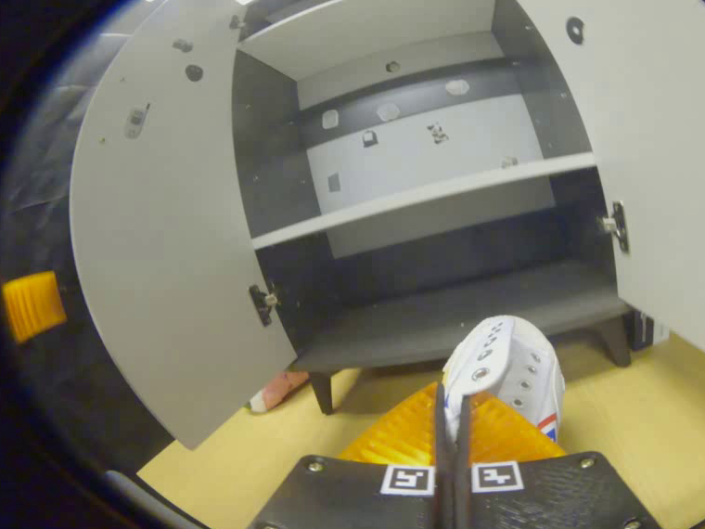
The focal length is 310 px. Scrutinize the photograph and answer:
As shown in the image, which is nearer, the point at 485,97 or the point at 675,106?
the point at 675,106

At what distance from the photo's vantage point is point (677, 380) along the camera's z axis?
17.0cm

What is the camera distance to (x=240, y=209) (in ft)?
1.329

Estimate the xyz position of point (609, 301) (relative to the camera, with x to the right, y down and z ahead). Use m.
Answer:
(0.298, 0.054, 0.252)

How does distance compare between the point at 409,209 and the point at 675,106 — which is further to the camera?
the point at 409,209

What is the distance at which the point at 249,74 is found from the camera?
441 millimetres

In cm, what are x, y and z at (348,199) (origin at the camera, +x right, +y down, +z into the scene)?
(-1.4, -16.0, 64.1)

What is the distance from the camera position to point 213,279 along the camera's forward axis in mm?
331

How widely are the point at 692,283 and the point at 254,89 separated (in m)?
0.705

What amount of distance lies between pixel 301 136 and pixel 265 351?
0.523 metres

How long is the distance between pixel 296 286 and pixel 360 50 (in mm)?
598

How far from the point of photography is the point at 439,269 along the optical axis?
580 millimetres

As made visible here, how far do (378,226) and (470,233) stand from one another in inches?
7.38

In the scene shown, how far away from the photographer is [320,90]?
23.87 inches

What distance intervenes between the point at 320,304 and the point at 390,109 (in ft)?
1.556

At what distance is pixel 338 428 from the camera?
1.325 feet

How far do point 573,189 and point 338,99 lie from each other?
1.798 feet

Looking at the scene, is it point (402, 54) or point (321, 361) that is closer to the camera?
point (321, 361)

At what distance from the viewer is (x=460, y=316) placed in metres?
0.401

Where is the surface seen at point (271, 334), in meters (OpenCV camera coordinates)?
(-0.119, 0.108, 0.401)

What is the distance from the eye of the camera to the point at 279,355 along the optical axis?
400mm

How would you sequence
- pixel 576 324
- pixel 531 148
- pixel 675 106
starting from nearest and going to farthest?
1. pixel 675 106
2. pixel 576 324
3. pixel 531 148

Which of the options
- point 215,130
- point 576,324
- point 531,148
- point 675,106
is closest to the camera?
point 675,106
